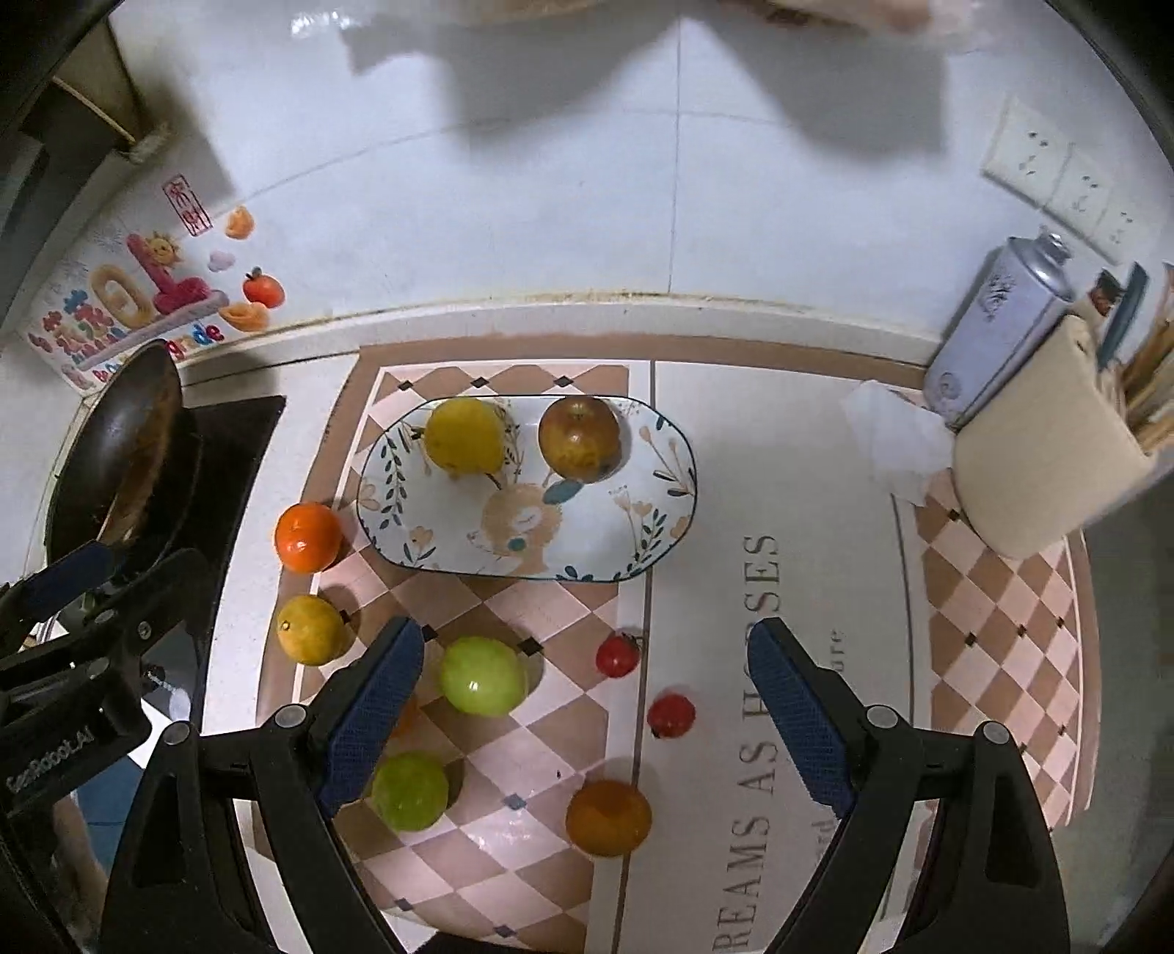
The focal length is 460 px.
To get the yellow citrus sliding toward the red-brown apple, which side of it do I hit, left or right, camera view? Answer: Left
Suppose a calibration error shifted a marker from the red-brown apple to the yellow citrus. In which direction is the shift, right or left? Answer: Left
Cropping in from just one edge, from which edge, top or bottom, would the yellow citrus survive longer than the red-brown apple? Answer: Top
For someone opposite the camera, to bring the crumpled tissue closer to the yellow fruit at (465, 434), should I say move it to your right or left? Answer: Right
